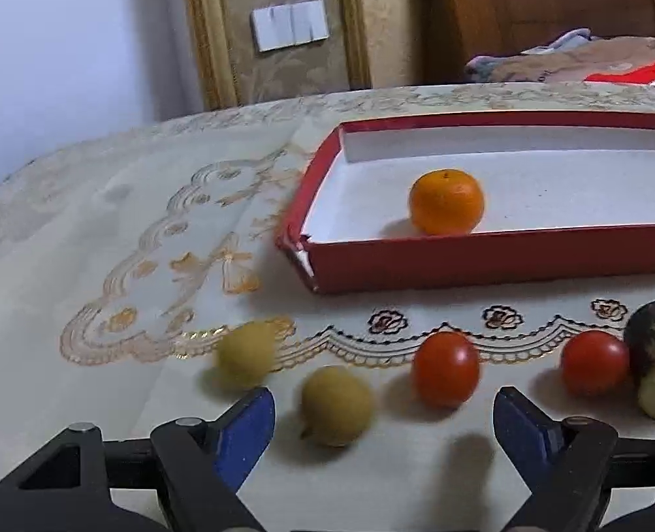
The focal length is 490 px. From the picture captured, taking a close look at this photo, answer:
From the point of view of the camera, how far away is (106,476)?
0.252 ft

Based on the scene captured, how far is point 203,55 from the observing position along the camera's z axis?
873 millimetres

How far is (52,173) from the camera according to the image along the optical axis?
0.59m

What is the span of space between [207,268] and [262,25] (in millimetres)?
799

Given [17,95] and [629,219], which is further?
[17,95]

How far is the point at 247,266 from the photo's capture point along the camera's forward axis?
0.29 metres

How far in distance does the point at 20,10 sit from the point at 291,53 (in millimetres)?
587

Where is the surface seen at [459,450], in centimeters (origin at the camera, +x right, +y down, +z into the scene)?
(4.6, 6.6, 16.1)

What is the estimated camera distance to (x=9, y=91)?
0.72m

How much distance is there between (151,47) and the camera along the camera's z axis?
89.7cm

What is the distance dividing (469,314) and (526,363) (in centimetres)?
4.1

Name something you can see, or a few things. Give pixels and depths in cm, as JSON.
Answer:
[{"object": "yellow-brown round fruit", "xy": [336, 406], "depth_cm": 16.1}, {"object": "shallow red box", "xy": [554, 256], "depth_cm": 22.1}, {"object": "red tomato", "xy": [447, 369], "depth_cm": 17.5}]

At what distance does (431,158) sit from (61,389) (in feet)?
1.05

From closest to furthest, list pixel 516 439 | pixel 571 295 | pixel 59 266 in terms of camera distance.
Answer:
pixel 516 439 → pixel 571 295 → pixel 59 266

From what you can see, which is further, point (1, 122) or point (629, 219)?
point (1, 122)

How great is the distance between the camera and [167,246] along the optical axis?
0.34 meters

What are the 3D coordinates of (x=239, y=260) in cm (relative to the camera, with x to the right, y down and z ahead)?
(-5.3, -0.3, 29.1)

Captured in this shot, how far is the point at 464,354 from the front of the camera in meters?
0.18
